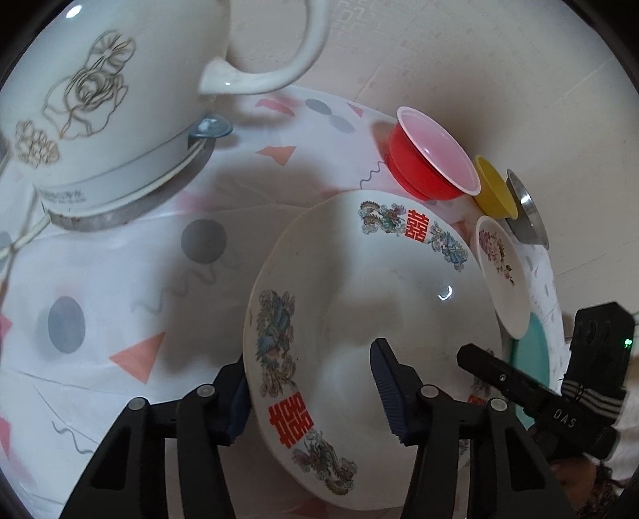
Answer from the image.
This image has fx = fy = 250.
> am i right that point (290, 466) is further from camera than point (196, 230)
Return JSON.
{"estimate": false}
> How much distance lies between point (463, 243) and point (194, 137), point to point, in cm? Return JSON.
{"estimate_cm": 21.1}
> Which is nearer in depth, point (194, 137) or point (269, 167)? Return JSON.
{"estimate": "point (194, 137)"}
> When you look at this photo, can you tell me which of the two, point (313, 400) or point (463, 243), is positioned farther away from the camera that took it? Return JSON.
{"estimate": "point (463, 243)"}
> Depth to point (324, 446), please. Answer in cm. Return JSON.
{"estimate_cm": 9.7}
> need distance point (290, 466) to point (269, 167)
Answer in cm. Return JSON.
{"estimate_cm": 18.3}
